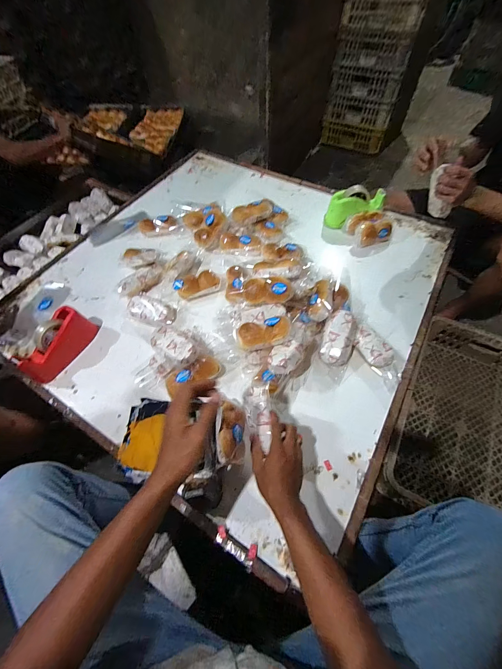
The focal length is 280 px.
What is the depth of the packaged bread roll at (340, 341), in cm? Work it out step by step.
Opposite edges: (343, 309), (332, 366)
Actual span ≈ 14.9 cm
Apparent span = sqrt((343 - 332)^2 + (366 - 309)^2) = 58 px
Distance = focal length * actual span / apparent span = 280 * 14.9 / 58 = 71.9 cm
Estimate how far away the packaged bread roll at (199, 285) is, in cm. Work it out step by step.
Opposite edges: (176, 291), (220, 277)
Actual span ≈ 14.3 cm
Apparent span = sqrt((220 - 176)^2 + (291 - 277)^2) = 46 px
Distance = focal length * actual span / apparent span = 280 * 14.3 / 46 = 87.0 cm
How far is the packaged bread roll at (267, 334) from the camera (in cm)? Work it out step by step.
Opposite edges: (236, 338), (290, 327)
Actual span ≈ 13.3 cm
Apparent span = sqrt((290 - 236)^2 + (338 - 327)^2) = 55 px
Distance = focal length * actual span / apparent span = 280 * 13.3 / 55 = 67.7 cm
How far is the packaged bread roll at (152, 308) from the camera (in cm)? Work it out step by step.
Opposite edges: (127, 303), (176, 319)
Actual span ≈ 14.9 cm
Apparent span = sqrt((176 - 127)^2 + (319 - 303)^2) = 52 px
Distance = focal length * actual span / apparent span = 280 * 14.9 / 52 = 80.2 cm
